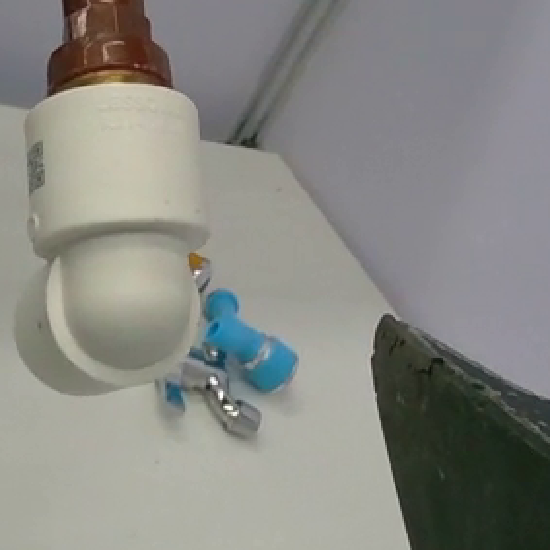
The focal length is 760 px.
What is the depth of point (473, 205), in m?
0.72
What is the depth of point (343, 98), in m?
0.87
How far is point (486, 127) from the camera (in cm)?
71.5
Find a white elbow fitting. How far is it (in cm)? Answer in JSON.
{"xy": [107, 319], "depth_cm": 14.1}
